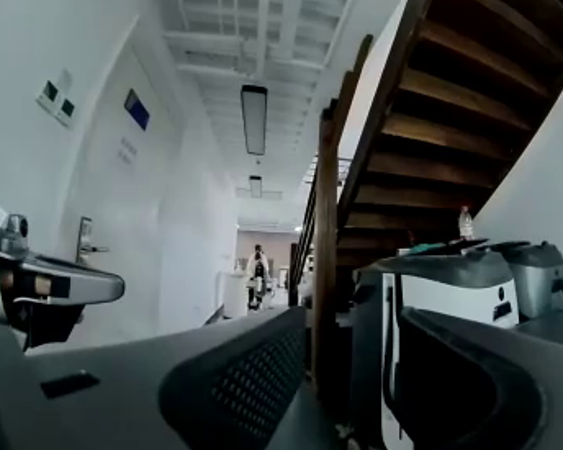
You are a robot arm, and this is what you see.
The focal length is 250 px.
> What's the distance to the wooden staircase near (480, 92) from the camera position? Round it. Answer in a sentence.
The distance from the camera to the wooden staircase near (480, 92) is 3 ft.
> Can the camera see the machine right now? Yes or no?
Yes
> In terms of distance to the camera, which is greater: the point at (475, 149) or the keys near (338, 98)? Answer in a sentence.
I can't find the keys in this picture.
